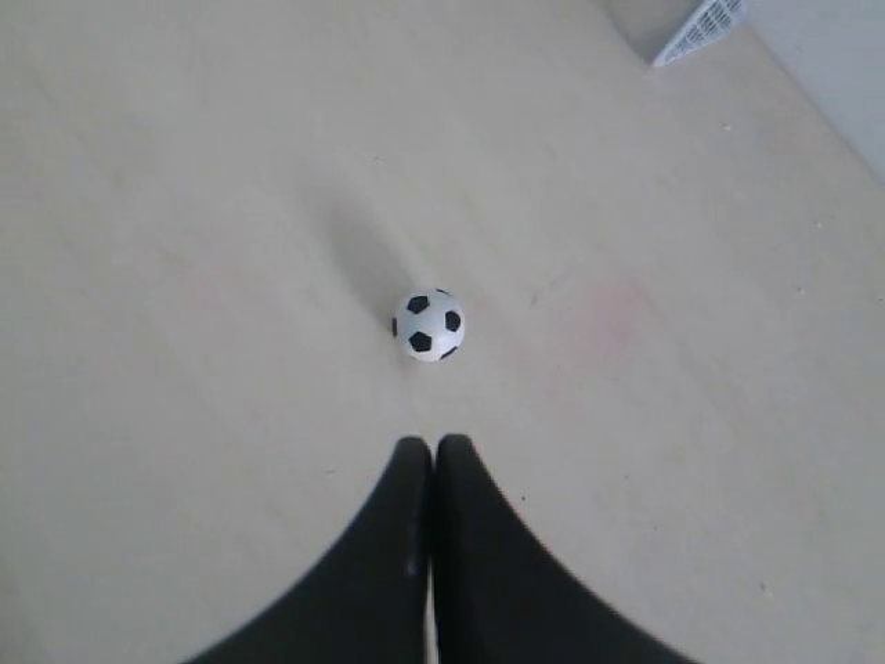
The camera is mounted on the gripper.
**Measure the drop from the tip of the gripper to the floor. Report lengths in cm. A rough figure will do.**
19 centimeters

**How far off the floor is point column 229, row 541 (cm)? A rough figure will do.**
0 centimeters

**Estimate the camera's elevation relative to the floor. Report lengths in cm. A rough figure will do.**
31 centimeters

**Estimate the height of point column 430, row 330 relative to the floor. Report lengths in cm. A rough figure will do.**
3 centimeters

